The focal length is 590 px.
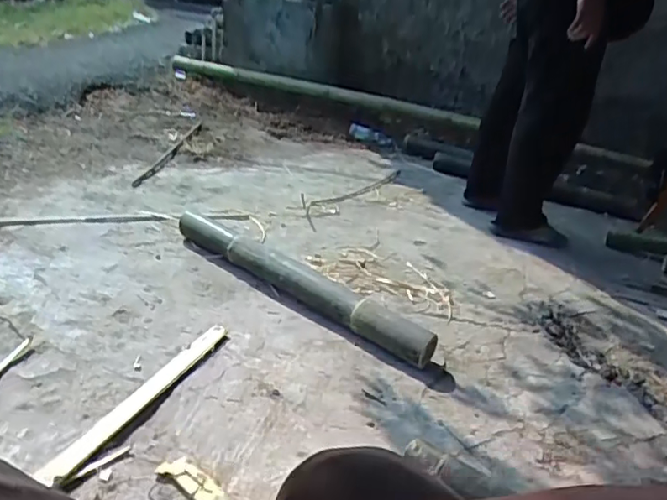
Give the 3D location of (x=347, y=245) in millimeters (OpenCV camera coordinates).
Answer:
(47, -16, 2019)

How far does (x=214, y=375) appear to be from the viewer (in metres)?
1.259

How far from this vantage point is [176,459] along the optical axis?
1.019 meters

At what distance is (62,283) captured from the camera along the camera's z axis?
5.215 ft

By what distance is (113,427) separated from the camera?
1.113 meters

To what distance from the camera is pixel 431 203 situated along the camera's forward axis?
266.4 centimetres

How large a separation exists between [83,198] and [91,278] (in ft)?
2.388

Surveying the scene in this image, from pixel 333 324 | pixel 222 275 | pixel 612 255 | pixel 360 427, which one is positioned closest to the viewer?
pixel 360 427

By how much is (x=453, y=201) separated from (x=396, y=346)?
5.213 ft

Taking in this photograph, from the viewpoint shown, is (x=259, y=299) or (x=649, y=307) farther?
(x=649, y=307)

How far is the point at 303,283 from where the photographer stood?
1.549m

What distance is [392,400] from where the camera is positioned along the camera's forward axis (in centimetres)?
125.2

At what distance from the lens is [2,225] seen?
1.928 m

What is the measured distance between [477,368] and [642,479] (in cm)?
39.7

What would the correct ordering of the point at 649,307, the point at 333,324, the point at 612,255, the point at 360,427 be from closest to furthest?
1. the point at 360,427
2. the point at 333,324
3. the point at 649,307
4. the point at 612,255

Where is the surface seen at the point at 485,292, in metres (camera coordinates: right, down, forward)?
(0.455, 0.127, 1.761)

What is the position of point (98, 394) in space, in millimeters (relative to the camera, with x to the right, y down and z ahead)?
(-467, 288, 1174)

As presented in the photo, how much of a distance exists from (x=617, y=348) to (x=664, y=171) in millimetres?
1280

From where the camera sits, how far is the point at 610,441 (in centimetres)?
121.2

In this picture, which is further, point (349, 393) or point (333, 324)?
point (333, 324)

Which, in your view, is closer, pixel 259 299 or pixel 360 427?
pixel 360 427

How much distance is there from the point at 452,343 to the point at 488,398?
0.717 feet

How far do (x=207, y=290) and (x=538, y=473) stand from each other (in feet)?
3.138
